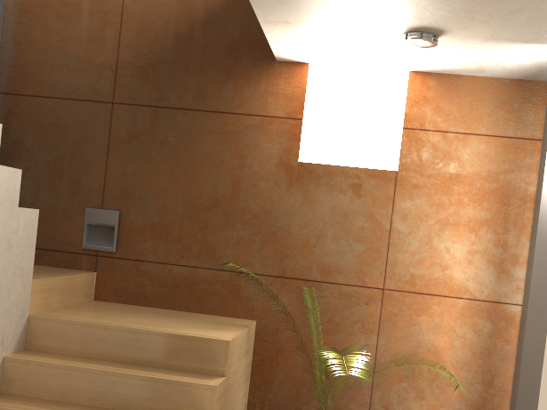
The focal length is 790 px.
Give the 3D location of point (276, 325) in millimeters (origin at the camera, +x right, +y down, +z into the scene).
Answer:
(16, 738, 4819)

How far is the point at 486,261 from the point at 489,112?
875 millimetres

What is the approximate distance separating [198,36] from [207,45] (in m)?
0.08

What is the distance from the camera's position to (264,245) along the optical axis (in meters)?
4.85

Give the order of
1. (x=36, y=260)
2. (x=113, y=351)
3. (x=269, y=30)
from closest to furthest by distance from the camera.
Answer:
1. (x=113, y=351)
2. (x=269, y=30)
3. (x=36, y=260)

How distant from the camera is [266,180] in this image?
4868 millimetres

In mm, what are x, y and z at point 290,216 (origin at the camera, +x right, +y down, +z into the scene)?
(102, 72, 4842)

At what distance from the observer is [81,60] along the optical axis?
5031 mm

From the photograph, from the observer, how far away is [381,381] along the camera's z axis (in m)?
4.74

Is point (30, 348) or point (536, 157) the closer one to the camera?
point (30, 348)

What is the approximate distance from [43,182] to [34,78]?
0.67 m

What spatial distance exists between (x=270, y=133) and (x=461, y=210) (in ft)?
4.04

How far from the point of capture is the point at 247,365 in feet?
15.2

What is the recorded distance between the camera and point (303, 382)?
4.78 meters

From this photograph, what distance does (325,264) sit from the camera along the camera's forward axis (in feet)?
15.8

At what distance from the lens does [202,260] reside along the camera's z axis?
489cm

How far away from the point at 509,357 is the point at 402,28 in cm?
206

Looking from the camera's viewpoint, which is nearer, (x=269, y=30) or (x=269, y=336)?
(x=269, y=30)

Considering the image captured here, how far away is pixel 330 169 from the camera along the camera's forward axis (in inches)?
190

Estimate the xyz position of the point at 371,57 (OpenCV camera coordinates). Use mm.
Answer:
(552, -834, 4564)

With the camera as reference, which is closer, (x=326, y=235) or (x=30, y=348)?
(x=30, y=348)

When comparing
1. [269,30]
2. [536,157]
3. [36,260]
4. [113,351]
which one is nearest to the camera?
[113,351]

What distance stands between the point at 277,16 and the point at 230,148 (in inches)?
46.2
